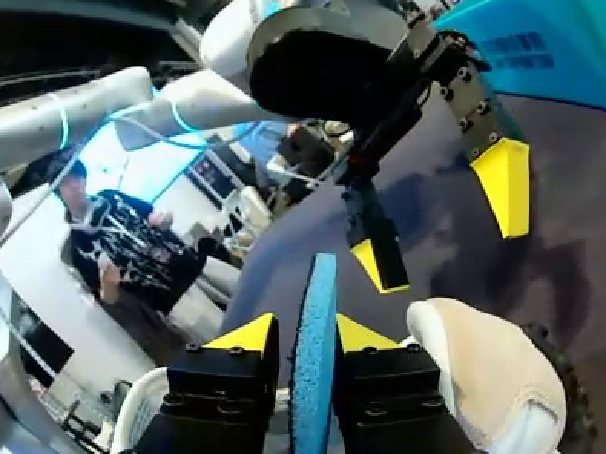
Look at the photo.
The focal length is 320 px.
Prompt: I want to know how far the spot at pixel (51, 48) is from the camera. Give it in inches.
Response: 127.9

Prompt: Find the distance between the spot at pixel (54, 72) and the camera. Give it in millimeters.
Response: 3649

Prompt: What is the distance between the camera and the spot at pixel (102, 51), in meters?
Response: 4.381

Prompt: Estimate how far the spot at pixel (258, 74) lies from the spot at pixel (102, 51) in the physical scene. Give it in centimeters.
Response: 634.3

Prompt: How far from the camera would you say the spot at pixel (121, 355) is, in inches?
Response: 95.6

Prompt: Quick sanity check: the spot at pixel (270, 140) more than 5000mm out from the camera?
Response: No

